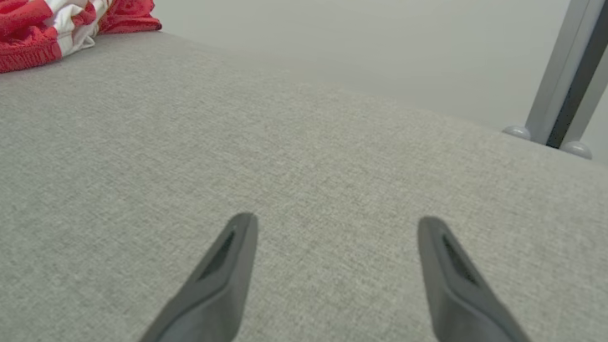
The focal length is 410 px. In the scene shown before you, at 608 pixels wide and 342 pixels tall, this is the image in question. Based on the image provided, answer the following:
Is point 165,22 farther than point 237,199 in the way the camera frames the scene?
Yes

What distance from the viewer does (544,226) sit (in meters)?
0.182

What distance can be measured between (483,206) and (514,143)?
0.093 metres

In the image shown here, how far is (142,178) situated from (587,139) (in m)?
0.530

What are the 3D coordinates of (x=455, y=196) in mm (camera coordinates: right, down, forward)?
(76, 13, 199)

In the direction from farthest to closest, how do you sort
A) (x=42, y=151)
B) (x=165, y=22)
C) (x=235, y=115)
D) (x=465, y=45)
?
1. (x=165, y=22)
2. (x=465, y=45)
3. (x=235, y=115)
4. (x=42, y=151)

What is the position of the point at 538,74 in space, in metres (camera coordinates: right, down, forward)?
(0.292, -0.121, 0.497)

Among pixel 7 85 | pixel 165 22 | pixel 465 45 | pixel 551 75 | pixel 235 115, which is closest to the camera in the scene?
pixel 235 115

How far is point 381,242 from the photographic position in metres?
0.169

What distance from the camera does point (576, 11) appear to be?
0.447 meters

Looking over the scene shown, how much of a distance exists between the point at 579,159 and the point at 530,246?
0.393 ft

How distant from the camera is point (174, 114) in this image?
266mm

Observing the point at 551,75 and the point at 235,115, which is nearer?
the point at 235,115

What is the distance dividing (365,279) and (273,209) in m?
0.056

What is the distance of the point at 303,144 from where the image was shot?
24.0cm

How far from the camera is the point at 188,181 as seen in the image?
0.666 ft

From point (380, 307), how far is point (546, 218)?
0.105m

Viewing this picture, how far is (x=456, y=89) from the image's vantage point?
56.6cm

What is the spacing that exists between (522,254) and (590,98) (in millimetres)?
424

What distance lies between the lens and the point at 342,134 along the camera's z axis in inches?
9.98

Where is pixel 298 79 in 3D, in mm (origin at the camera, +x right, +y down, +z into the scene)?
(-4, -74, 343)

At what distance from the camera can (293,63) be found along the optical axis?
0.714 m

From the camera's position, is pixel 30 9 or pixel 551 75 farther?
pixel 551 75
